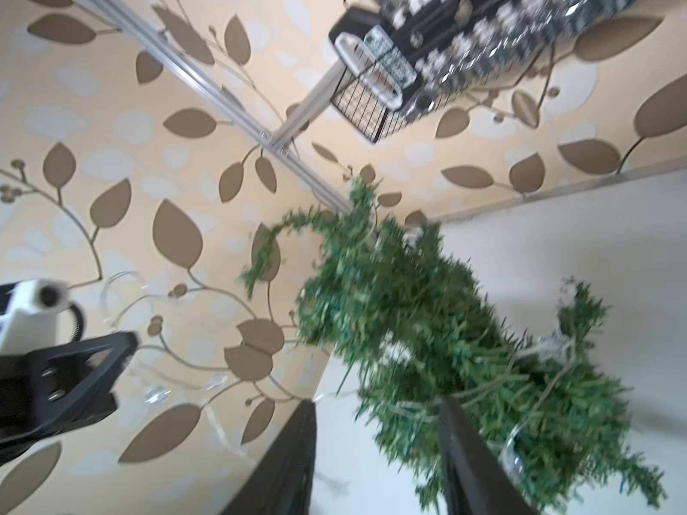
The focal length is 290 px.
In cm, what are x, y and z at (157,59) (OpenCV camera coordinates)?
(-44.5, -44.6, 73.6)

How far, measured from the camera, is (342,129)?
0.631 metres

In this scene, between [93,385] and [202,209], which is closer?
[93,385]

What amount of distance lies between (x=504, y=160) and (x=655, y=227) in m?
0.245

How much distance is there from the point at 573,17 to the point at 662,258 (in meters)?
0.328

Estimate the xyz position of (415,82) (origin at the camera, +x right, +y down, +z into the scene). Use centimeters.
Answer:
(8.3, -18.6, 31.9)

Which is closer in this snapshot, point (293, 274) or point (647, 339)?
point (647, 339)

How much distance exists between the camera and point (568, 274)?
1.412 feet

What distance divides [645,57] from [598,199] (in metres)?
0.194

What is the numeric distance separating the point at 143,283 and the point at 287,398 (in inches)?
18.28

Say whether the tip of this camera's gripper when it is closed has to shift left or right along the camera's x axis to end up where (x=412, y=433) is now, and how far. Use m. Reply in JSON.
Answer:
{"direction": "right", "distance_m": 0.041}

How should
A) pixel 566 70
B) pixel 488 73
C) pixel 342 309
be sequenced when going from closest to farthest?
pixel 342 309 < pixel 488 73 < pixel 566 70

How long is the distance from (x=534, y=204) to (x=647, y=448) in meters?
0.393

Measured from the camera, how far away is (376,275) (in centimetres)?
16.5

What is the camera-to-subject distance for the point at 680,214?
0.349m

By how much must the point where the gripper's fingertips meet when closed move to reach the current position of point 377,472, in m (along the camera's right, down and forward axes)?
(0.055, 0.321, 0.439)

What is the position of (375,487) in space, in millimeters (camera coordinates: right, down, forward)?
(61, 386, 521)

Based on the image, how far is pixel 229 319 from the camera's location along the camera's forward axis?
0.787 meters

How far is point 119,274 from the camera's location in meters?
0.678

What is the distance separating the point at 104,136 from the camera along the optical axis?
676mm

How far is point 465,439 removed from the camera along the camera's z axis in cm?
6.7

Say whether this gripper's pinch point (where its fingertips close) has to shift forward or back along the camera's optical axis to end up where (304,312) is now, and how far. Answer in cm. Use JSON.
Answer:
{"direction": "forward", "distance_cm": 8.7}

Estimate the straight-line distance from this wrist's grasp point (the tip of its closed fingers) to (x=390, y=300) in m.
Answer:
0.093

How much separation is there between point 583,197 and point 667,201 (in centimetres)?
11.0

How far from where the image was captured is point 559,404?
0.186 meters

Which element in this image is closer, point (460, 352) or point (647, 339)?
point (460, 352)

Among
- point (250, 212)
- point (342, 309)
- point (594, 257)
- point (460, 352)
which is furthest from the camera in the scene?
point (250, 212)
